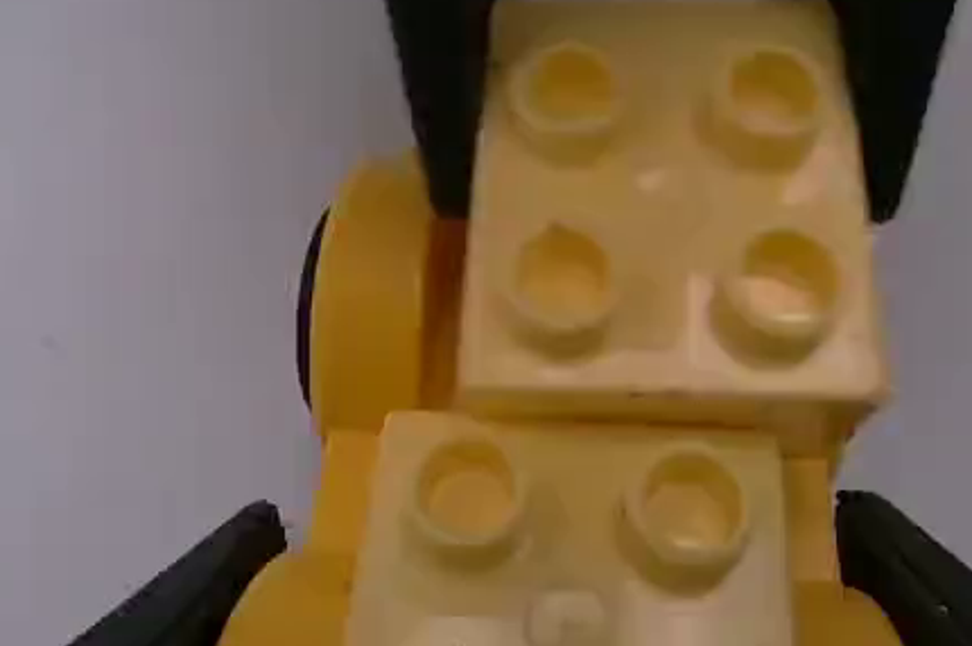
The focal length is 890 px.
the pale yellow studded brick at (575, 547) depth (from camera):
6.6 cm
